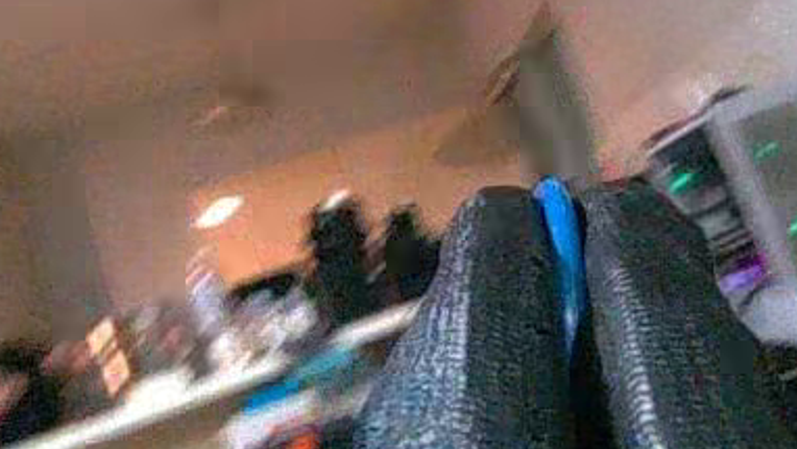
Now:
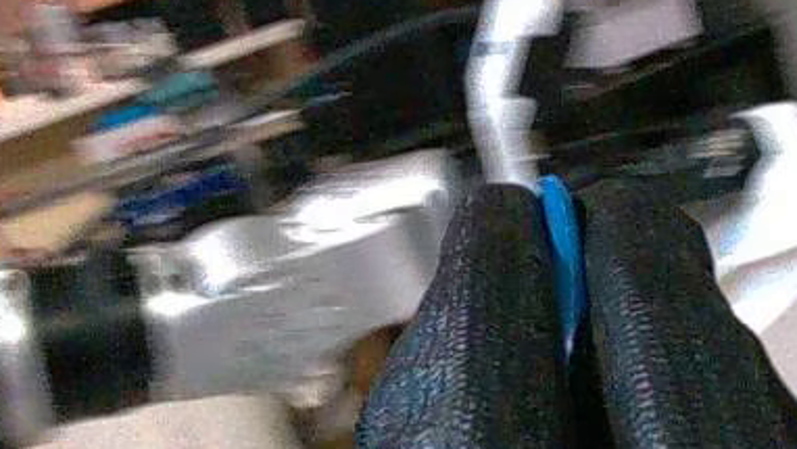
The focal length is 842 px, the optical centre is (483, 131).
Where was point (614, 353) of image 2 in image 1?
on the gripper
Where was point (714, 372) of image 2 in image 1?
on the gripper
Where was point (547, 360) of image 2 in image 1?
on the gripper
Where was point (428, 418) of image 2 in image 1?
on the gripper
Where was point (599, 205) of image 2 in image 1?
on the gripper
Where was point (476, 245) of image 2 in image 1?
on the gripper
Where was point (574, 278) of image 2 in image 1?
on the gripper
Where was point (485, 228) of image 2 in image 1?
on the gripper
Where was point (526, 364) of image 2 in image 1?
on the gripper
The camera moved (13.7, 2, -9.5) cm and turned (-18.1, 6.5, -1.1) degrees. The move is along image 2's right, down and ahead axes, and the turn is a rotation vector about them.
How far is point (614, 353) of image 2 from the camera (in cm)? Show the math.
In image 1: it moves with the camera, so can't triangulate
Depth by eye ≈ 6.6 cm
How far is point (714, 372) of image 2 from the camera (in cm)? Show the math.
In image 1: it moves with the camera, so can't triangulate
Depth by eye ≈ 6.2 cm
